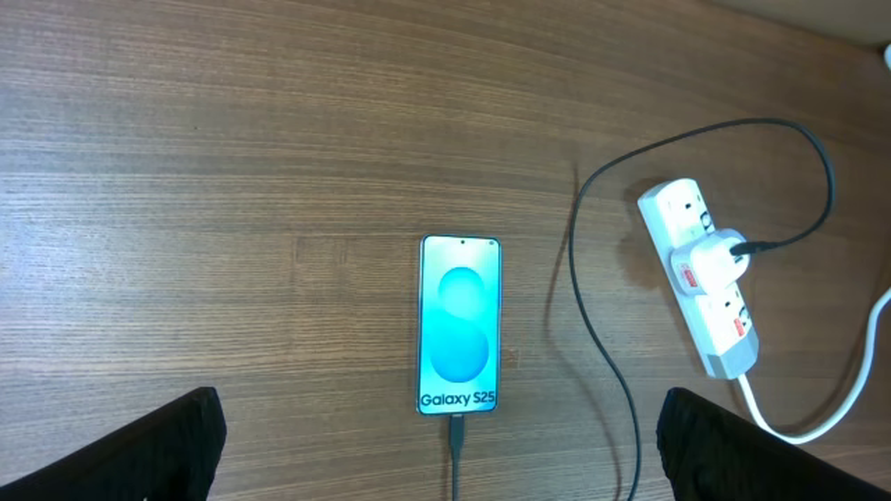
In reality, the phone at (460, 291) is 6.9 cm wide.
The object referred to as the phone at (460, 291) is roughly 14.4 cm long.
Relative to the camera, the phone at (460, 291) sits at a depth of 37.6 cm.
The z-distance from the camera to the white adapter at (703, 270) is 40.3 cm.
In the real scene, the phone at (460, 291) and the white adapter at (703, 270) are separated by 22.2 cm, point to point.
